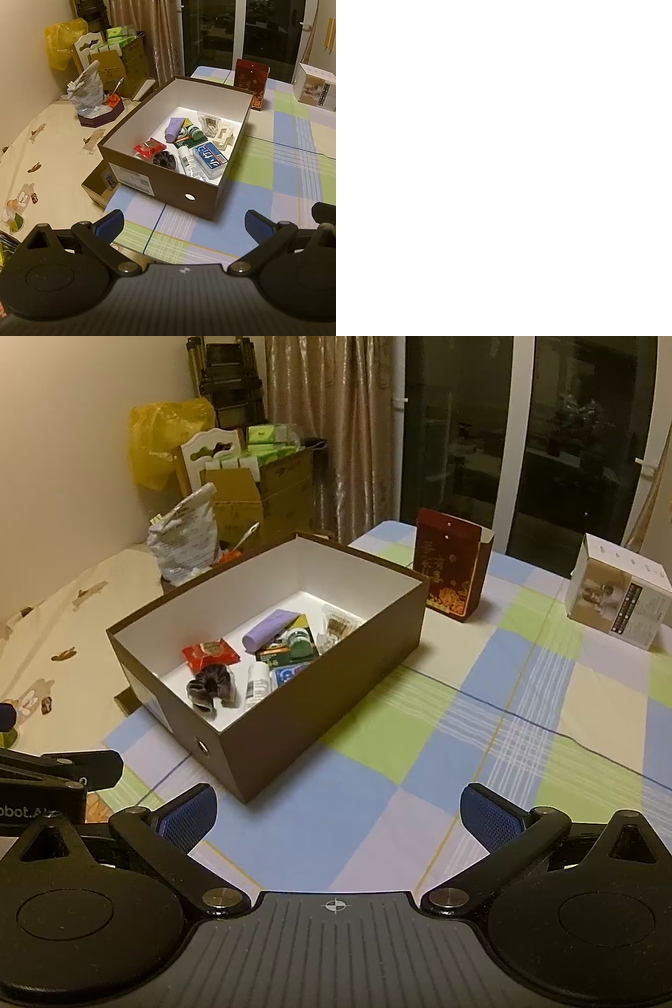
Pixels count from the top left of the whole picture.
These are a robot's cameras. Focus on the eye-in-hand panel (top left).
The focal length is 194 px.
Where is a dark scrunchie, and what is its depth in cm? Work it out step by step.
Position in the image: (164, 160)
Opposite edges: (154, 155), (176, 163)
Size in pixels = √((176 - 154)² + (163 - 155)²) = 23 px
True size ≈ 5.2 cm
Distance = focal length × true size / size in pixels = 194 × 5.2 / 23 = 43.9 cm
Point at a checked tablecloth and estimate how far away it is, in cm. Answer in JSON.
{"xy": [292, 160], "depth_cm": 47.1}
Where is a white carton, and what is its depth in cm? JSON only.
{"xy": [317, 87], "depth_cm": 58.5}
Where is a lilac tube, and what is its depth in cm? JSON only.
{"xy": [174, 128], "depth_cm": 52.4}
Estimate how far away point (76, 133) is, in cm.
101.5
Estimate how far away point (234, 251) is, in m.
0.329
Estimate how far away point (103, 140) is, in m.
0.364
